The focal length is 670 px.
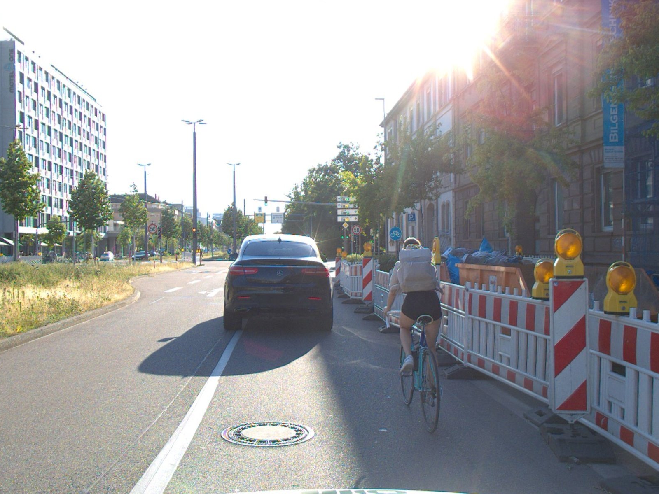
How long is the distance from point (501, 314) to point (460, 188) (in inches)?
1128

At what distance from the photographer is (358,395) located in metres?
6.94

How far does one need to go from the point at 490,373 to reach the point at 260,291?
187 inches

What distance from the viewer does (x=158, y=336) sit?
36.6 ft

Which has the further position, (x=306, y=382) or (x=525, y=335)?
(x=306, y=382)

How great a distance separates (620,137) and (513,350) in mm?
10727

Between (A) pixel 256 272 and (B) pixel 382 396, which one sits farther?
(A) pixel 256 272

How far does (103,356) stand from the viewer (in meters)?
9.11

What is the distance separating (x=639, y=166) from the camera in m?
18.6

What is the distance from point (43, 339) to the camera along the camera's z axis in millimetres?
10643

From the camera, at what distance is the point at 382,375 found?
8.06 metres

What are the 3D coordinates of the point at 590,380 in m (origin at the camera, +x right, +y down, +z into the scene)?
(2.07, 1.01, 5.32)

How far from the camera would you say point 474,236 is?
33.6 metres

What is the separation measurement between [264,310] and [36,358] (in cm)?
351

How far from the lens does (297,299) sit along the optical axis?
11235 millimetres

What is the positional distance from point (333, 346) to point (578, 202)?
14.2 metres

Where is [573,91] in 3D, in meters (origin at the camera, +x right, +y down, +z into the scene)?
(8.01, -4.87, 21.92)

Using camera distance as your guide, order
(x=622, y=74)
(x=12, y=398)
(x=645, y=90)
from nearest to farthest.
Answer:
(x=12, y=398)
(x=645, y=90)
(x=622, y=74)

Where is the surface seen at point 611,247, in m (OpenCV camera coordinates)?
(8.30, 0.01, 19.76)

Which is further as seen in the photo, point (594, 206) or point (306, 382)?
point (594, 206)

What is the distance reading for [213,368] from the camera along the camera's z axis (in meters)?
8.40

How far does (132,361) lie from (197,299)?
10859 millimetres

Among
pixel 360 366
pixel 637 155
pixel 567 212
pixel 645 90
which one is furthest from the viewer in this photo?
pixel 567 212
